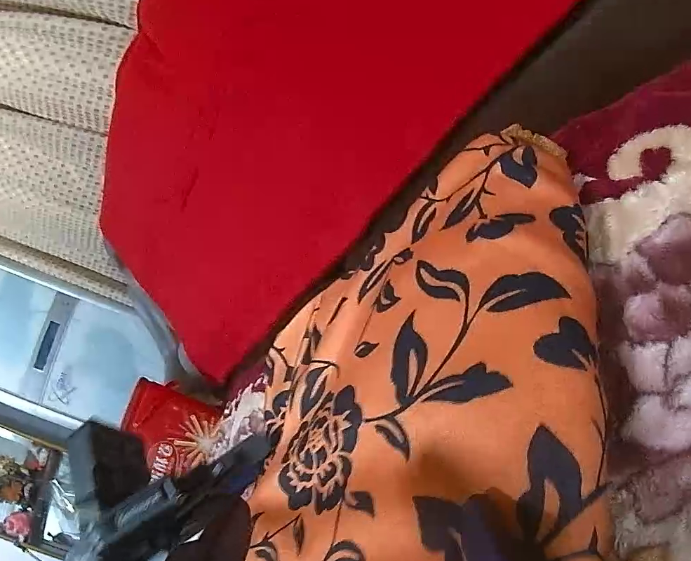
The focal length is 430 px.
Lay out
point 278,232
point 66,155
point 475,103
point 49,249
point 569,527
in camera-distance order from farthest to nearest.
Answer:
point 49,249, point 66,155, point 278,232, point 475,103, point 569,527

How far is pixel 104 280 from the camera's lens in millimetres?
1379

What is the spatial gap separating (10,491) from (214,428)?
1.351m

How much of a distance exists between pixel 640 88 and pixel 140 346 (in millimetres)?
1581

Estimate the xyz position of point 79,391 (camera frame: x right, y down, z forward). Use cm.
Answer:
(-95.4, 34.4, 129.9)

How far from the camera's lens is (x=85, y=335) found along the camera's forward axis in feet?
4.487

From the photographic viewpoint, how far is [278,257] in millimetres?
502

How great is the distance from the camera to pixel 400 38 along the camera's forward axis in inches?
10.76

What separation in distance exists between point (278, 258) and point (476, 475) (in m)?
0.422

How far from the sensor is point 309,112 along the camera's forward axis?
14.26 inches

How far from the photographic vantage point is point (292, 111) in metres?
0.374

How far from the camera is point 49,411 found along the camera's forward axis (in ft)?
4.015

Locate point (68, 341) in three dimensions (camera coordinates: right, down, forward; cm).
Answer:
(-100.6, 16.4, 133.2)

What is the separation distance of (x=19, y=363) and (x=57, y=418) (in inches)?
9.82

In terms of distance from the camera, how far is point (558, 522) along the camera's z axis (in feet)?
0.282

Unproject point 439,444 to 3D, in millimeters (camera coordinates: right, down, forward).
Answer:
(28, 47, 118)

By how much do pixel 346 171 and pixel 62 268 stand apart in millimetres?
1377

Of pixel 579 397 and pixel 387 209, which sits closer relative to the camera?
pixel 579 397

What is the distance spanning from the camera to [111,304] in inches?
55.72

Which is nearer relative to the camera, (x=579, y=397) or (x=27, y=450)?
(x=579, y=397)

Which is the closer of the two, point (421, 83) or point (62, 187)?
point (421, 83)

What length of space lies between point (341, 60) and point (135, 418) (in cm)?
70.1

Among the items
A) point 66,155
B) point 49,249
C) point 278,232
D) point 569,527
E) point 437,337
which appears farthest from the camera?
point 49,249
